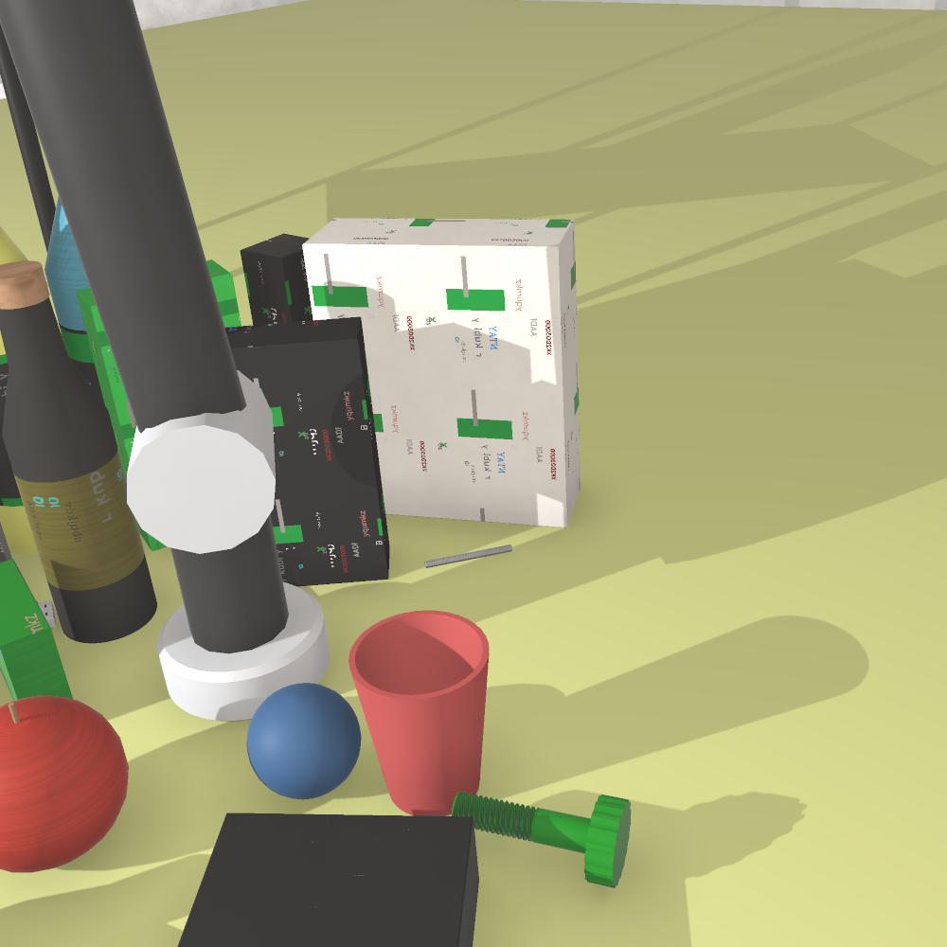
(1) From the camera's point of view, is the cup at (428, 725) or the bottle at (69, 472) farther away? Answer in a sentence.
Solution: When the bottle at (69, 472) and the cup at (428, 725) are compared by camera distance, the farther is the bottle.
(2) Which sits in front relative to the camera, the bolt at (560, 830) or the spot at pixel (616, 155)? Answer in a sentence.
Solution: Comparing the bolt at (560, 830) and the spot at pixel (616, 155), the smaller distance from the camera belongs to the bolt at (560, 830).
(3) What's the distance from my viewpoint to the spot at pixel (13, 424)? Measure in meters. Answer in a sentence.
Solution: The distance between the lens and the spot at pixel (13, 424) is 0.621 meters.
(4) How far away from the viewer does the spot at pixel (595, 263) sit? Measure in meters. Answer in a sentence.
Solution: The camera depth at the spot at pixel (595, 263) is 1.246 meters.
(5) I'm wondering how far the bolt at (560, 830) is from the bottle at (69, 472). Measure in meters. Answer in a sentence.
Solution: The real-world distance between the bottle at (69, 472) and the bolt at (560, 830) is approximately 0.340 meters.
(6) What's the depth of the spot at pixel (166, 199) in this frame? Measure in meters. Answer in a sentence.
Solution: From the lens, the spot at pixel (166, 199) is about 0.499 meters away.
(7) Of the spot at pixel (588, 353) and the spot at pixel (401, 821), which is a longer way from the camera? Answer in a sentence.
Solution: Measured from the camera, the farther of the spot at pixel (588, 353) and the spot at pixel (401, 821) is the spot at pixel (588, 353).
